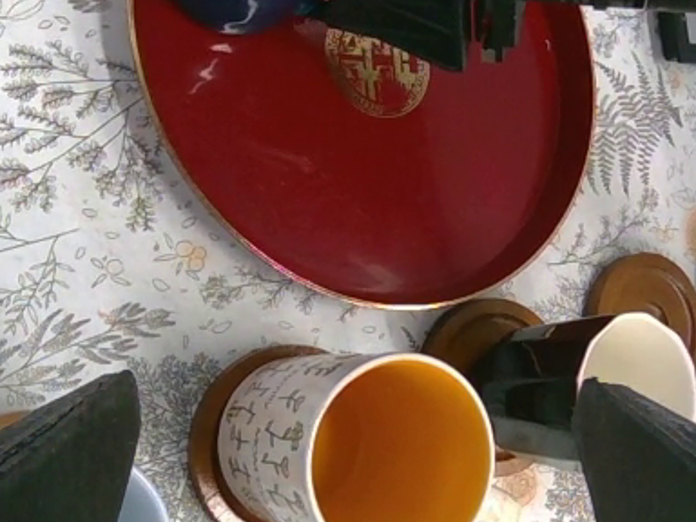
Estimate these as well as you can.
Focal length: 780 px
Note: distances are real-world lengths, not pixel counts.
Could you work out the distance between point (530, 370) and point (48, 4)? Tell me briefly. Roughly 12.0 inches.
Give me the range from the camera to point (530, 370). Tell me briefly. It's roughly 15.9 inches from the lens.
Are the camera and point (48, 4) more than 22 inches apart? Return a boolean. false
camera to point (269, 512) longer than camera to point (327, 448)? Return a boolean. false
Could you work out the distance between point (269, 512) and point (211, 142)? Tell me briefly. About 7.5 inches.
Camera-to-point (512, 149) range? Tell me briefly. Close to 20.0 inches.
